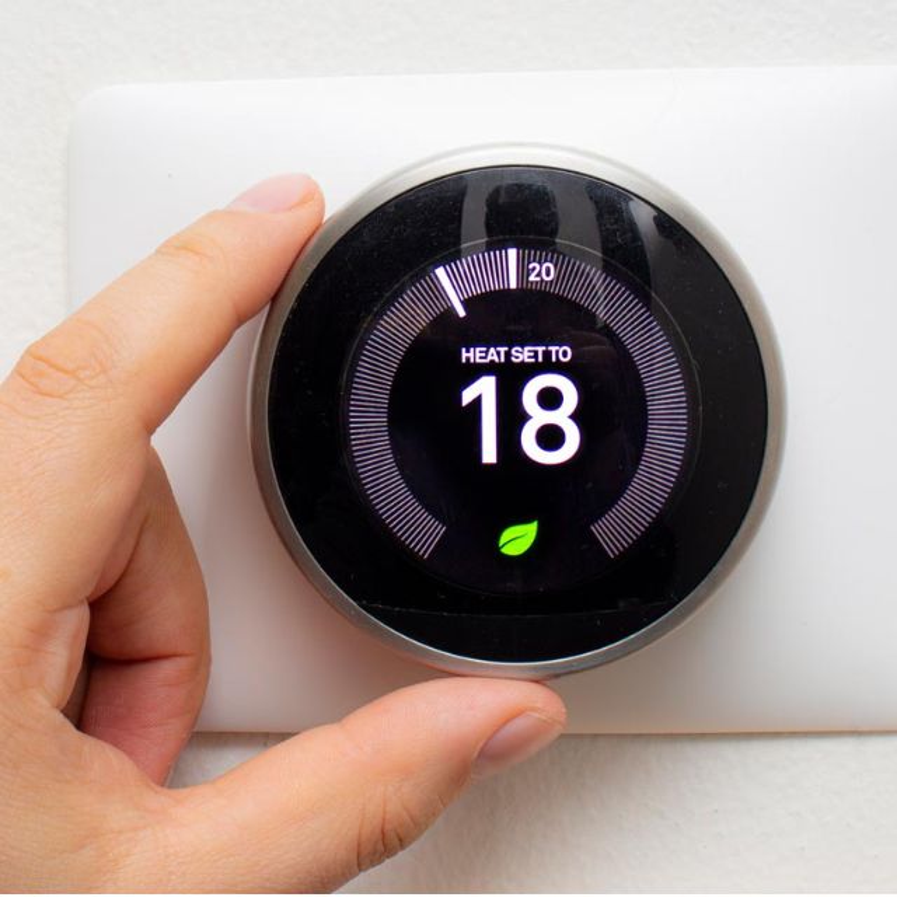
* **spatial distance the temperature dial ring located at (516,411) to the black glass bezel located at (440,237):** 3.0 centimetres
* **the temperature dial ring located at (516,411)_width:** 8.3 centimetres
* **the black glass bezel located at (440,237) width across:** 7.8 centimetres
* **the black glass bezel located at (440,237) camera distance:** 21.6 centimetres
